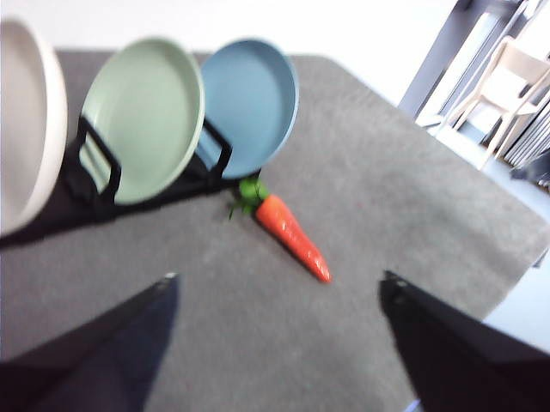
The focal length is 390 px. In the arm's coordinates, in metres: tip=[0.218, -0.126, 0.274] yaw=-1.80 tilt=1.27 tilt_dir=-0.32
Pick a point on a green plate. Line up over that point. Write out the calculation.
Green plate: pixel (144, 116)
Going straight down, the gripper lands: below the image
Offset right in the image ~ -0.132 m
Offset up in the image ~ 0.374 m
Image right, in the arm's axes = (cos(yaw), sin(yaw)) = (cos(-1.80), sin(-1.80)) = (-0.227, -0.974)
Image up, in the arm's axes = (-sin(yaw), cos(yaw)) = (0.974, -0.227)
Move = offset right * image right + offset up * image up = -0.132 * (-0.227, -0.974) + 0.374 * (0.974, -0.227) = (0.394, 0.044) m
Goal = tip + move = (0.218, -0.126) + (0.394, 0.044) = (0.612, -0.082) m
Distance to move = sqrt(0.394**2 + 0.044**2) = 0.396 m
Lined up before the move (within 0.02 m)? 0.396 >= 0.02, so no
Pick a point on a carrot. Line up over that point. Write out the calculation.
Carrot: pixel (291, 225)
Going straight down, the gripper lands: below the image
Offset right in the image ~ 0.086 m
Offset up in the image ~ 0.313 m
Image right, in the arm's axes = (cos(yaw), sin(yaw)) = (cos(-1.80), sin(-1.80)) = (-0.227, -0.974)
Image up, in the arm's axes = (-sin(yaw), cos(yaw)) = (0.974, -0.227)
Move = offset right * image right + offset up * image up = 0.086 * (-0.227, -0.974) + 0.313 * (0.974, -0.227) = (0.285, -0.155) m
Goal = tip + move = (0.218, -0.126) + (0.285, -0.155) = (0.503, -0.281) m
Distance to move = sqrt(0.285**2 + (-0.155)**2) = 0.324 m
Lined up before the move (within 0.02 m)? 0.324 >= 0.02, so no
